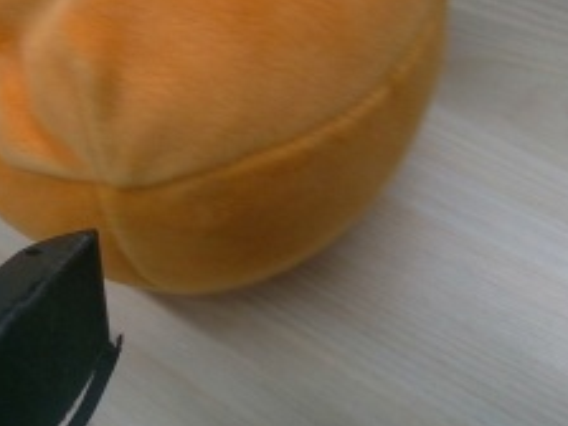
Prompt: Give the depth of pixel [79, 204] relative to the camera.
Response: Its depth is about 11.3 cm.

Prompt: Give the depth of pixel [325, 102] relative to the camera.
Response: Its depth is about 10.7 cm.

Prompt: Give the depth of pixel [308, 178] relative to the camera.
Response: Its depth is about 11.2 cm.

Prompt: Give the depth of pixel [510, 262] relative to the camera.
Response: Its depth is about 16.4 cm.

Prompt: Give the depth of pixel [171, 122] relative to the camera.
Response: Its depth is about 9.9 cm.

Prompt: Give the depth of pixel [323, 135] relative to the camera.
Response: Its depth is about 10.8 cm.

